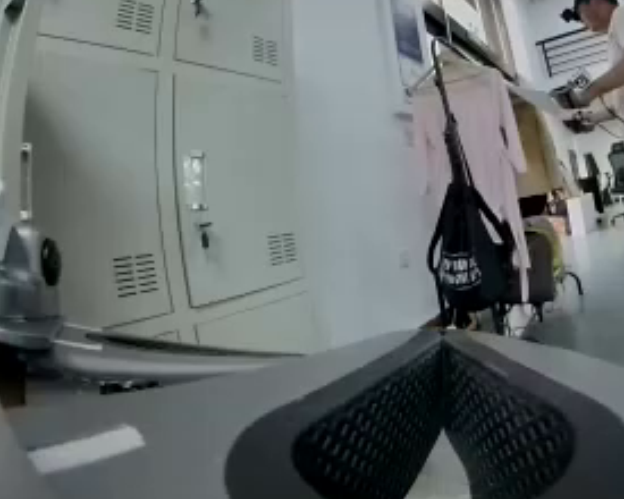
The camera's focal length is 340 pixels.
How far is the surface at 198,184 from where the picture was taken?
62.5 centimetres
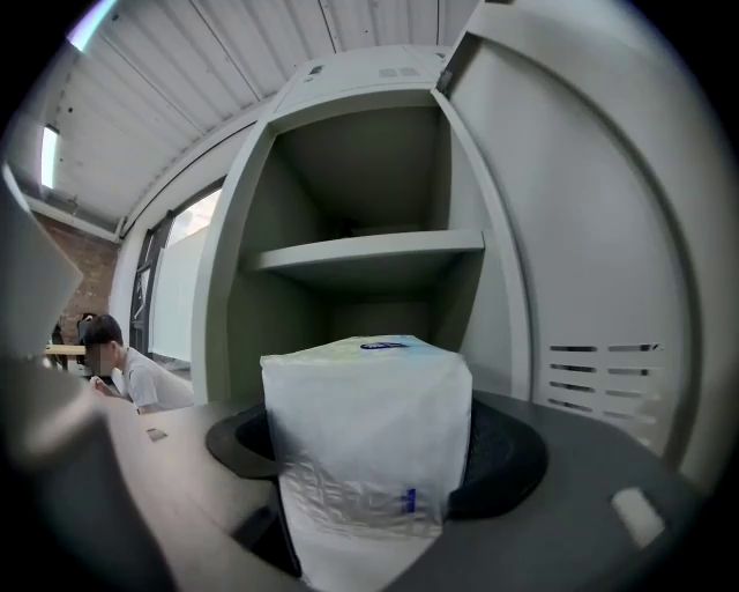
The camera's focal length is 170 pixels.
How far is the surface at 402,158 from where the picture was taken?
28.8 centimetres
